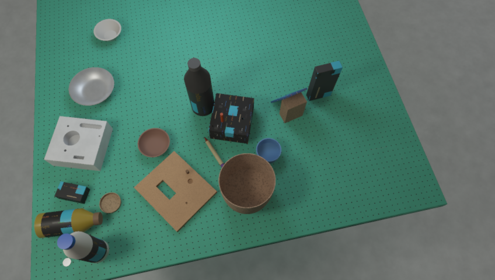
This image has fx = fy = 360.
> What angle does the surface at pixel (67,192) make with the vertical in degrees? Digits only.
90
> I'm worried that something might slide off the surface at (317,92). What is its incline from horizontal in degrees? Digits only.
90
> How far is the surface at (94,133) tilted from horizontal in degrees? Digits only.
0
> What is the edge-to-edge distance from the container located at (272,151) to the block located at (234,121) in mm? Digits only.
28
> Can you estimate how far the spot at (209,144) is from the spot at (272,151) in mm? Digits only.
170
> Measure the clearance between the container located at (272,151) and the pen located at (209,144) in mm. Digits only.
88
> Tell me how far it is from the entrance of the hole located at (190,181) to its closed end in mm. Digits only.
7
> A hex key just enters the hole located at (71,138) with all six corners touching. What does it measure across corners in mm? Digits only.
42
